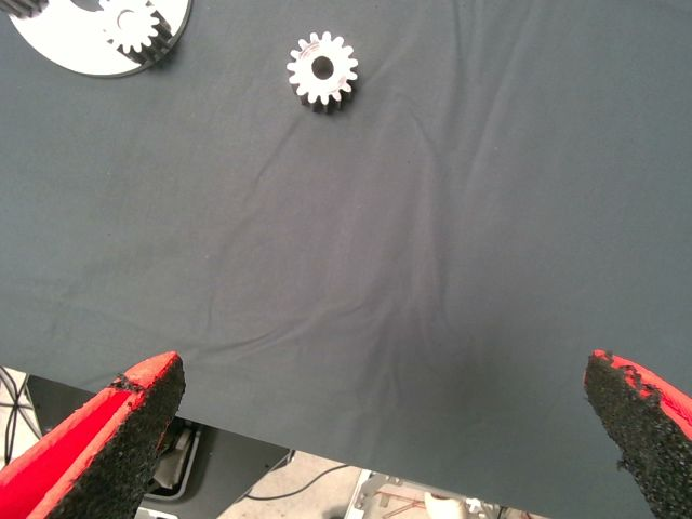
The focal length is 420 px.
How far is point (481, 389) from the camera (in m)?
0.375
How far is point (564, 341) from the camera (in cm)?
37.2
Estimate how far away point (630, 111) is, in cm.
34.7
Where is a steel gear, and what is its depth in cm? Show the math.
Position in the image: (322, 67)
Edges: (308, 104), (334, 38)
Span in pixels = √((334 − 308)² + (104 − 38)²) = 71 px
Real span ≈ 5.0 cm
Depth = focal length × real span / span in pixels = 420 × 5.0 / 71 = 29.6 cm
